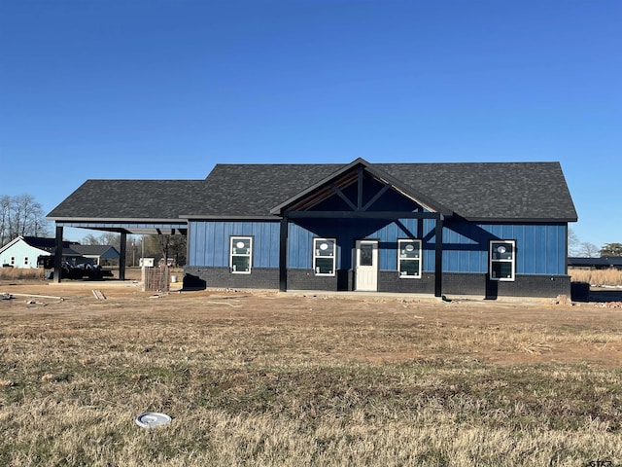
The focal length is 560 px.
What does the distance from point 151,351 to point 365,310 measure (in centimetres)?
848

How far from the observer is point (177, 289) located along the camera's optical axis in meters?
24.4

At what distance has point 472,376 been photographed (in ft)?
23.6

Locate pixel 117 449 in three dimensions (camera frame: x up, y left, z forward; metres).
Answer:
(-1.72, 1.55, 4.47)

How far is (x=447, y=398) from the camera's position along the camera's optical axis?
6113 millimetres

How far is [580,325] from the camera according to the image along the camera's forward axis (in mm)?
13273

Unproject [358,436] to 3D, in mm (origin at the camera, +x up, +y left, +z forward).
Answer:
(-1749, -407, 4832)

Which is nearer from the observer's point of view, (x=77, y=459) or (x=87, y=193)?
(x=77, y=459)

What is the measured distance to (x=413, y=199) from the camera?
2123 cm

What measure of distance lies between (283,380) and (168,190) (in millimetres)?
23311

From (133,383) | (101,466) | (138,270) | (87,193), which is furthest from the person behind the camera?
(138,270)

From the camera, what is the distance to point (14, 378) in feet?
21.8

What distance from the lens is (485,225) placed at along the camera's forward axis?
22.1 m

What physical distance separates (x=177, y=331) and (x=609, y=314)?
12651mm

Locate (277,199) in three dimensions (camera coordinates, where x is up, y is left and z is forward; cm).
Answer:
(148, 148, 2470)

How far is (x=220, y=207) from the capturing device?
24.2 meters

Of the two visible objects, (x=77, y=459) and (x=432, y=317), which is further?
(x=432, y=317)

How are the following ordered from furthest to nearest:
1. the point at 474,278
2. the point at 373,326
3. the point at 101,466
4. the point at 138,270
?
1. the point at 138,270
2. the point at 474,278
3. the point at 373,326
4. the point at 101,466

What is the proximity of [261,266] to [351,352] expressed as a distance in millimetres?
14883

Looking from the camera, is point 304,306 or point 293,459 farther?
point 304,306

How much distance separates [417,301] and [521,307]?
3414mm

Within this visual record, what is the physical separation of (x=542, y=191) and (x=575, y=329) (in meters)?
12.3

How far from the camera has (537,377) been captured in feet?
23.7
